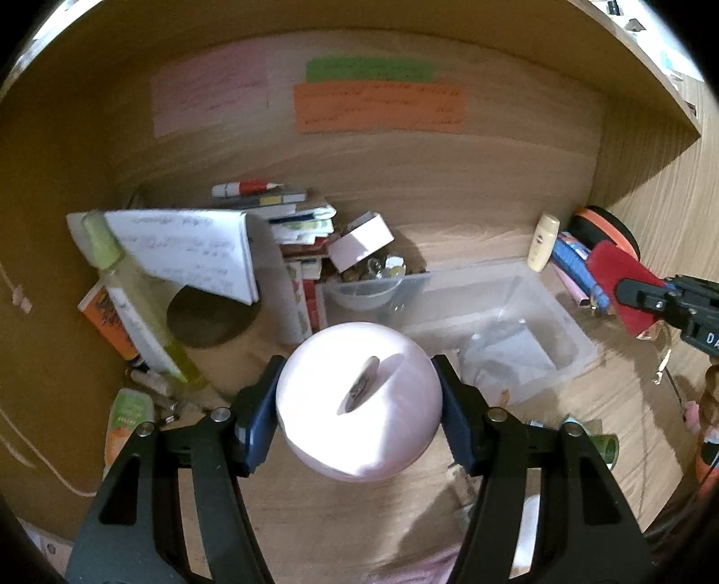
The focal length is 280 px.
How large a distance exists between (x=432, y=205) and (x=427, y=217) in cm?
1.9

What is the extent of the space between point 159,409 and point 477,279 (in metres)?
0.399

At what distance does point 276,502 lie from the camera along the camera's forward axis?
0.177m

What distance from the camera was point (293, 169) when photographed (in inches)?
11.77

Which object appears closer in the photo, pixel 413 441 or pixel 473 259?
pixel 413 441

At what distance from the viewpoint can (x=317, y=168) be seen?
0.999 feet

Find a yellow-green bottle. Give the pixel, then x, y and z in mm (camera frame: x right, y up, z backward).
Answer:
(134,296), at (-186, -4, -172)

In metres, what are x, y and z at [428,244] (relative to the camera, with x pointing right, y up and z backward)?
(0.102, 0.070, -0.399)

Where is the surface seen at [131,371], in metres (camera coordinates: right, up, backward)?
(-0.279, -0.098, -0.240)

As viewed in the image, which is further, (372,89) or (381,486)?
(372,89)

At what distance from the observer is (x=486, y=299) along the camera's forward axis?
0.333m

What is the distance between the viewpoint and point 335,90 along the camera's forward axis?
0.248 meters

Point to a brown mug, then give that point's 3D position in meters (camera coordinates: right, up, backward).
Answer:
[207, 319], at (-0.118, -0.021, -0.189)

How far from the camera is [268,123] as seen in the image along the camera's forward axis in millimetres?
258

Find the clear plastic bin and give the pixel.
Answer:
(561,314)

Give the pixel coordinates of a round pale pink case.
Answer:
(359, 395)

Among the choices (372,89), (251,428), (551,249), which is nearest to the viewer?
(251,428)

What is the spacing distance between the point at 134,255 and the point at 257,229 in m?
0.111

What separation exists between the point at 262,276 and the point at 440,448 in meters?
0.230

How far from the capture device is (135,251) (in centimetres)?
16.3

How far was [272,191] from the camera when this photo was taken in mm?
291
